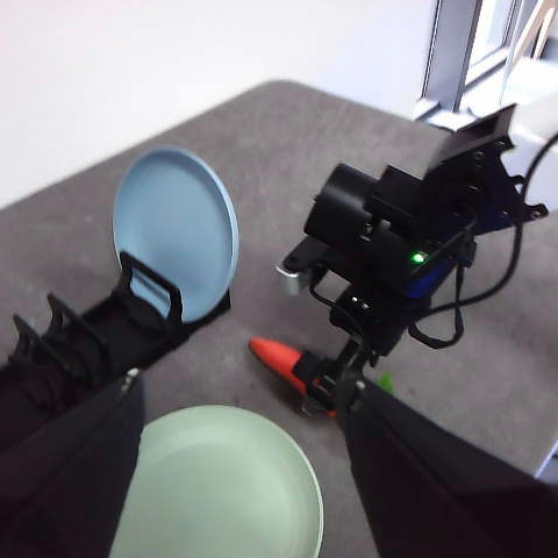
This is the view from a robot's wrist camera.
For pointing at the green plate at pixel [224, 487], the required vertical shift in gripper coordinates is down.
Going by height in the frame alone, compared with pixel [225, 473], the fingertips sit higher.
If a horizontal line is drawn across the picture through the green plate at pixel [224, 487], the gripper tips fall above it.
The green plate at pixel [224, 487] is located 37.8 centimetres from the end effector's fingertips.
